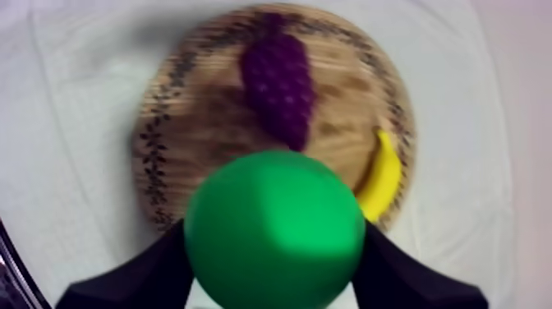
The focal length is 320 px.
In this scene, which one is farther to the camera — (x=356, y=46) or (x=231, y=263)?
(x=356, y=46)

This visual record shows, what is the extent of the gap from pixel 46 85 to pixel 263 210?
286 millimetres

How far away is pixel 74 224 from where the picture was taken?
0.883ft

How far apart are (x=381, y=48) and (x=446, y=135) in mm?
147

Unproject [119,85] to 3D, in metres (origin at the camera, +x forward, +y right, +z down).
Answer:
(0.268, -0.157, -0.066)

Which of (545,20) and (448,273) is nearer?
(545,20)

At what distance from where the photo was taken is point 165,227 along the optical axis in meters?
0.29

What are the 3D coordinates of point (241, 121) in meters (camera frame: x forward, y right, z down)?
(0.306, -0.042, -0.034)

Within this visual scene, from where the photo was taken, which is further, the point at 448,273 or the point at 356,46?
the point at 448,273

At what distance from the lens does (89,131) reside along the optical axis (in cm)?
26.5

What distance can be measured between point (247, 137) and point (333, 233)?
0.22 m

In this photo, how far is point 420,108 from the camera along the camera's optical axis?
362mm

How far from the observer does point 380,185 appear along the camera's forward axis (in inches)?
12.51

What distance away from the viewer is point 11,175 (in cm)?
24.2

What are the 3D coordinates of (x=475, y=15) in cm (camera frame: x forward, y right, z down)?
(37.4, 27.8, -20.6)

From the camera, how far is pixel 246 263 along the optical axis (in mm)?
93

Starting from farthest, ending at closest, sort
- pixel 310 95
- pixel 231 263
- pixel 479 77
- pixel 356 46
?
pixel 479 77 → pixel 356 46 → pixel 310 95 → pixel 231 263

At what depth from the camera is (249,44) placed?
29.4 cm

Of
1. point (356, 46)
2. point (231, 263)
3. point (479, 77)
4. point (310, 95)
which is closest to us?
point (231, 263)

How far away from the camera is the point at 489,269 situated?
451 mm

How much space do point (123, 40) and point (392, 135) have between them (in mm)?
299

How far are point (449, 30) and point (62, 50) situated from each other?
0.46 m

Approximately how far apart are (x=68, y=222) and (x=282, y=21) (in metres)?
0.29
